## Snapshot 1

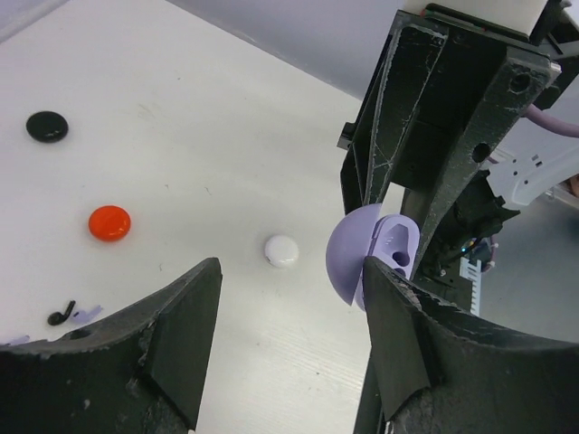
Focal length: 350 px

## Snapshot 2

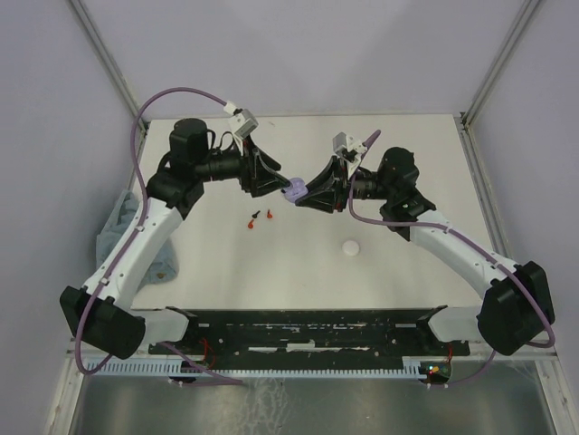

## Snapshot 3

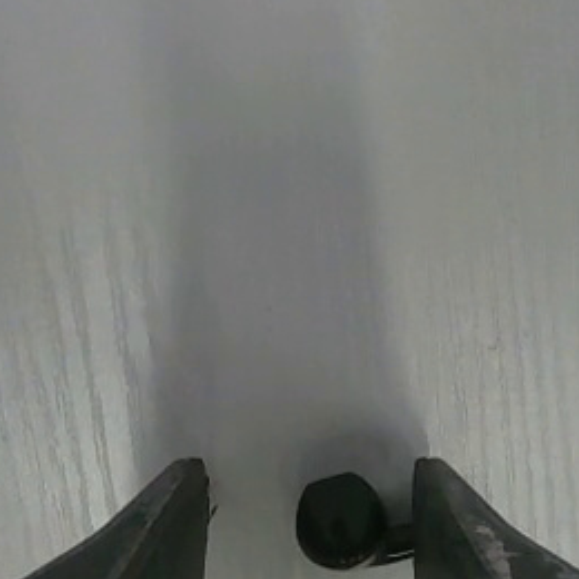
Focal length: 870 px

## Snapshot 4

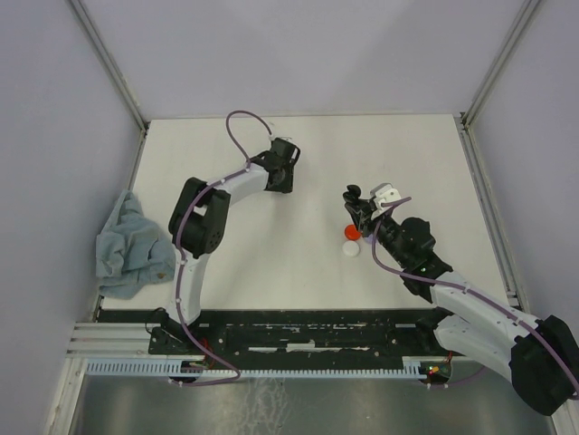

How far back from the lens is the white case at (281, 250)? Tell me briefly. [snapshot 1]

The camera is 19.9 in from the white case at (281, 250).

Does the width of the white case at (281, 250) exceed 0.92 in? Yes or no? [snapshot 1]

yes

